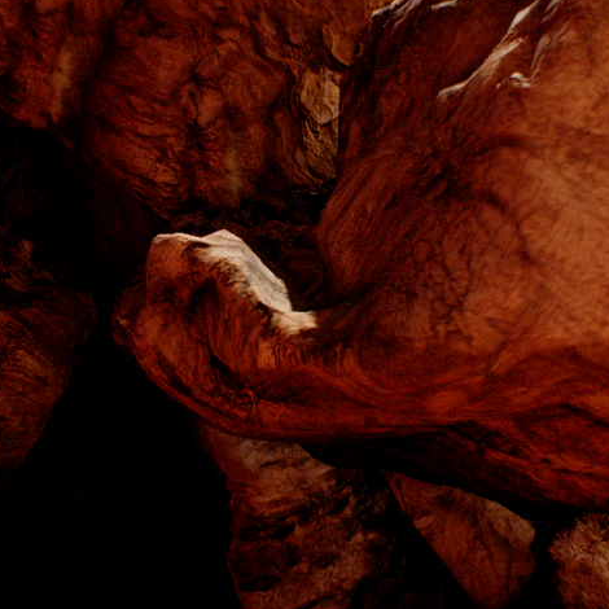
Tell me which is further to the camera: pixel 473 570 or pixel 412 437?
pixel 473 570

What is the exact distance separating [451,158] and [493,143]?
49 cm

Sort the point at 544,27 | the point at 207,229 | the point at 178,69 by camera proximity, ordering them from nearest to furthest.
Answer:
the point at 544,27 < the point at 207,229 < the point at 178,69

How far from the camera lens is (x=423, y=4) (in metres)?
5.75

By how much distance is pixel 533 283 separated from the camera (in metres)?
3.46

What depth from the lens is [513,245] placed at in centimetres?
345

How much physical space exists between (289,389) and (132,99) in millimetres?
10979

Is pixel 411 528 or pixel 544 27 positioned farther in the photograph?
pixel 411 528

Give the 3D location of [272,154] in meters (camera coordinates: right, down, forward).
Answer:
(-1.08, -4.98, 13.46)

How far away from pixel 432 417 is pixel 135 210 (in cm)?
1131

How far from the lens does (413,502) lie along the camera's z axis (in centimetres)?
1133

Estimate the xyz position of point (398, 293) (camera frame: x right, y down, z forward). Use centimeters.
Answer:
(87, -11, 396)

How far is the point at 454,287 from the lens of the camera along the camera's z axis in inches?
145

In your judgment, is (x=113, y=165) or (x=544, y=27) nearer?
(x=544, y=27)

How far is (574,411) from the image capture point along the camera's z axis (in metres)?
5.17

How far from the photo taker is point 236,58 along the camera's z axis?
39.2ft

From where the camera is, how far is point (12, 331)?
41.2 ft

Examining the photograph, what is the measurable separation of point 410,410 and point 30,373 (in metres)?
12.6

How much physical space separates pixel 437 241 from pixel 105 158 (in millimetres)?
12855

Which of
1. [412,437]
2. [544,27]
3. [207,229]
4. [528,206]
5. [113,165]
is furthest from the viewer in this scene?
[113,165]

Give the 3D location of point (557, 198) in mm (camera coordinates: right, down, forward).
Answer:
(2040, -863, 3438)

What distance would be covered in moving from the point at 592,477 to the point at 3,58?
16.8m

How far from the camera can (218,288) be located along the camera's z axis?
217 inches
